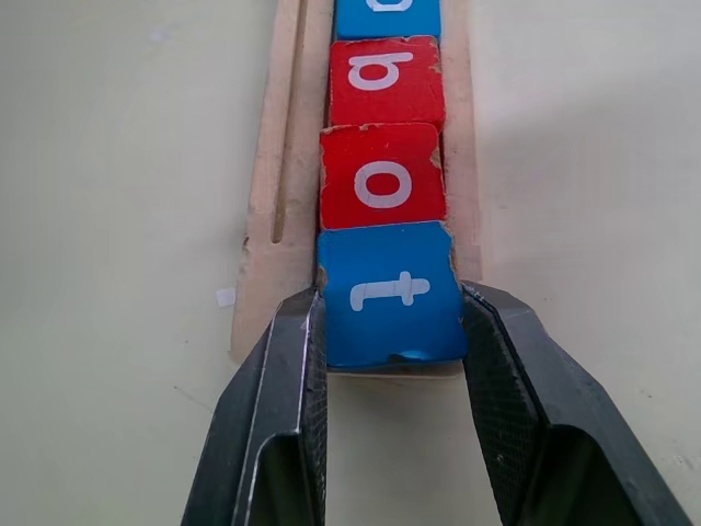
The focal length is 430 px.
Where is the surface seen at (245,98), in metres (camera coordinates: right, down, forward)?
(-0.030, -0.051, 0.132)

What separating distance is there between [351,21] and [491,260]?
0.081 metres

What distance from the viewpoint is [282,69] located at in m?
0.126

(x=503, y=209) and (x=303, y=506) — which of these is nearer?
(x=303, y=506)

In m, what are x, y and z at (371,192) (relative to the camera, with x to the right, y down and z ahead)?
(0.006, -0.017, 0.103)

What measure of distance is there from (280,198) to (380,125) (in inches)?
1.27

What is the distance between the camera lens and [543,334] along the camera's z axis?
0.070 m

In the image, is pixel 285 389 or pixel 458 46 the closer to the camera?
pixel 285 389

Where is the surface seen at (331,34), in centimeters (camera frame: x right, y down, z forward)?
(-0.4, -7.0, 13.2)

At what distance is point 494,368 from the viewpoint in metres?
0.072

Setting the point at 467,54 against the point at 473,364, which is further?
the point at 467,54

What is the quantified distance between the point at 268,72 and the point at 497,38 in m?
0.072

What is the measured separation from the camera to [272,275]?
0.107 metres

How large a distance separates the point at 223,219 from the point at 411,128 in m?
0.055

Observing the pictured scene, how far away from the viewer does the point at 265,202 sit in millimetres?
112

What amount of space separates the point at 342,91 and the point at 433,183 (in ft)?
0.121

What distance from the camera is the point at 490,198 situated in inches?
4.59

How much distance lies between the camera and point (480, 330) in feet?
0.261

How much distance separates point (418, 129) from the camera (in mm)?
111

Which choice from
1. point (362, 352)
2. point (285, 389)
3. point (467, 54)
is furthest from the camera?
point (467, 54)

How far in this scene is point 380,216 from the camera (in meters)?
0.099

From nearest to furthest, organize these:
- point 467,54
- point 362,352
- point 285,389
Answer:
point 285,389 < point 362,352 < point 467,54

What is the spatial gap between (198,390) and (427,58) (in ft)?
0.346
